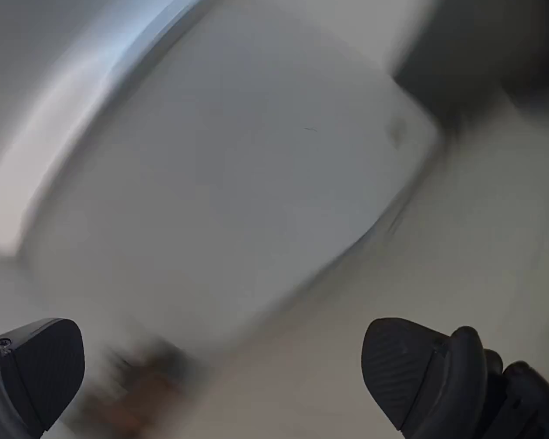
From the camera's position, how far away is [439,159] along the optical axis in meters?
1.20

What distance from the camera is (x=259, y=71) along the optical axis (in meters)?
1.41

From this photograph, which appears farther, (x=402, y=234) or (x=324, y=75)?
(x=324, y=75)

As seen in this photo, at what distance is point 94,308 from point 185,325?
810 mm

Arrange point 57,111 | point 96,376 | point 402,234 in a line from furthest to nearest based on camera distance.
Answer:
point 57,111
point 96,376
point 402,234

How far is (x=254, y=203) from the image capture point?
143.5 centimetres

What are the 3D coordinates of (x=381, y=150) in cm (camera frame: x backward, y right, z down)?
(-138.0, 65.4, -39.2)

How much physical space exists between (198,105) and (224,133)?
284mm

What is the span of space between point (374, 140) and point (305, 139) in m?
0.42

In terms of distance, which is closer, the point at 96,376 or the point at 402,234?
the point at 402,234

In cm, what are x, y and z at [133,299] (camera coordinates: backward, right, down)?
(-149.3, -96.7, 59.4)

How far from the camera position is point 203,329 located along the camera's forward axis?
1.47 m

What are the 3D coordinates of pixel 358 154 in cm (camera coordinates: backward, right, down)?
(-139.1, 50.9, -37.1)

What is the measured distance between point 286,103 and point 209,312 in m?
1.39

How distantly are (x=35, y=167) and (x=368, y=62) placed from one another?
110.18 inches

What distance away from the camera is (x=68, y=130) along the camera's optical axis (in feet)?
4.87

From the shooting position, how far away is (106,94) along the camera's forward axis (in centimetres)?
137.4

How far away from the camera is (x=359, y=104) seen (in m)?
1.38

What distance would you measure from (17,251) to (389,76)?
11.498 ft

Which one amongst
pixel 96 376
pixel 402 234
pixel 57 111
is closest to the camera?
pixel 402 234

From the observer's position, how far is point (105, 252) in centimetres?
150.1

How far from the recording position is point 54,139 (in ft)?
4.71
